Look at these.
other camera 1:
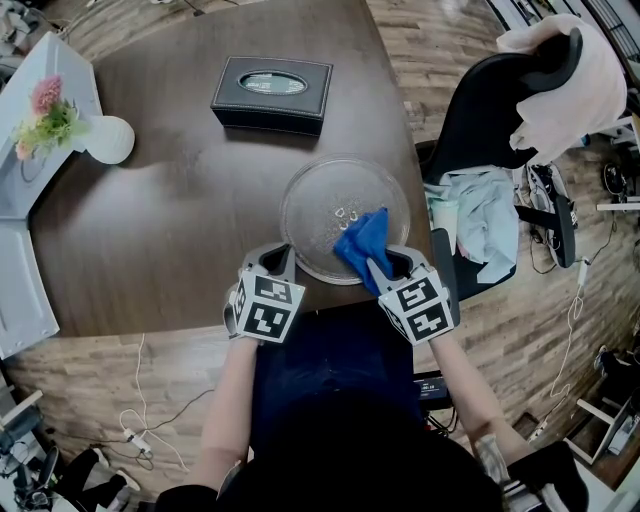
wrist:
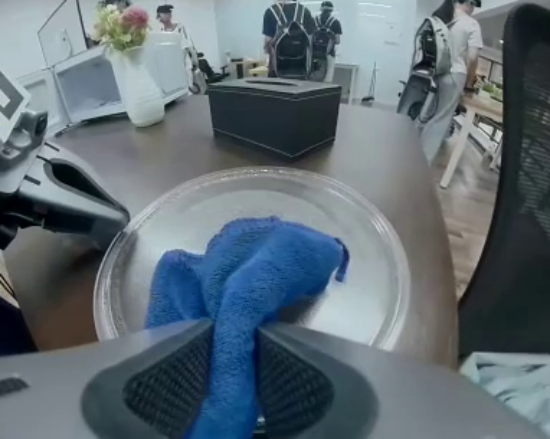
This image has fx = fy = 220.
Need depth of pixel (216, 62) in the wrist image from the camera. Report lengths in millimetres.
4338
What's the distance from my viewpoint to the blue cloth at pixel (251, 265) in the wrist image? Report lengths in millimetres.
111
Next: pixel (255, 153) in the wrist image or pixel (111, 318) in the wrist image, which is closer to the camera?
pixel (111, 318) in the wrist image
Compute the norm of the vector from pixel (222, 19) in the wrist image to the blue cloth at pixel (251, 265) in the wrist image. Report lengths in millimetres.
5892
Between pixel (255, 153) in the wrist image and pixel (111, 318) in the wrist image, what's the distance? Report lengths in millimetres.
293
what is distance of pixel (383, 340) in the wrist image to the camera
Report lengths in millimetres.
126
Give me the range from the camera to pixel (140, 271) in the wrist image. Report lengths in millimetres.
159
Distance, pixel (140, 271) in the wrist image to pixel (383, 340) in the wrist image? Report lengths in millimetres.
189
